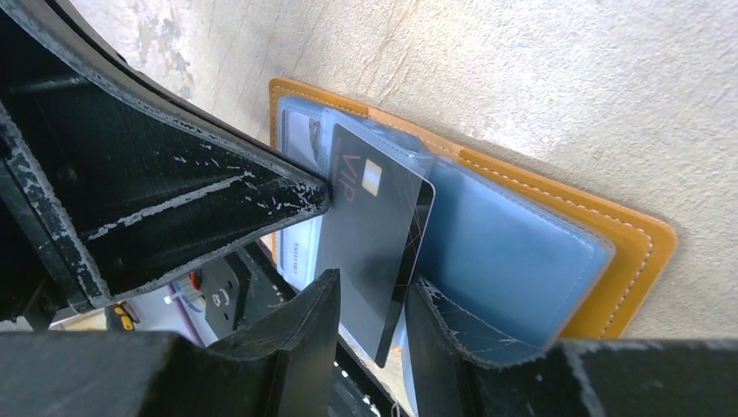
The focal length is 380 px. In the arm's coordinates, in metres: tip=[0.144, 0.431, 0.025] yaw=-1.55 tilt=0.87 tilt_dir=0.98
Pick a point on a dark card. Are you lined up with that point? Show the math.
Dark card: pixel (375, 219)
Spot straight below the gripper: (371, 280)
Gap right in the picture ≈ 0.006 m
Gap up in the picture ≈ 0.028 m
Picture right, in the arm's axes = (cos(yaw), sin(yaw)) = (cos(-1.55), sin(-1.55)) = (0.021, -1.000)
Picture up, in the arm's axes = (-sin(yaw), cos(yaw)) = (1.000, 0.021)
Move = gap right × picture right + gap up × picture up = 0.006 × (0.021, -1.000) + 0.028 × (1.000, 0.021) = (0.028, -0.005) m
Goal = tip + move = (0.144, 0.431) + (0.028, -0.005) = (0.172, 0.426) m
Distance to move = √(0.028² + (-0.005)²) = 0.028 m
Lined up (within 0.02 m)? 0.028 ≥ 0.02, so no
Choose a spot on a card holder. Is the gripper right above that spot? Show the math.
Card holder: pixel (641, 236)
Spot straight below the gripper: (371, 280)
Gap right in the picture ≈ 0.080 m
Gap up in the picture ≈ 0.040 m
Picture right, in the arm's axes = (cos(yaw), sin(yaw)) = (cos(-1.55), sin(-1.55)) = (0.021, -1.000)
Picture up, in the arm's axes = (-sin(yaw), cos(yaw)) = (1.000, 0.021)
Move = gap right × picture right + gap up × picture up = 0.080 × (0.021, -1.000) + 0.040 × (1.000, 0.021) = (0.042, -0.079) m
Goal = tip + move = (0.144, 0.431) + (0.042, -0.079) = (0.186, 0.352) m
Distance to move = √(0.042² + (-0.079)²) = 0.089 m
Lined up (within 0.02 m)? 0.089 ≥ 0.02, so no
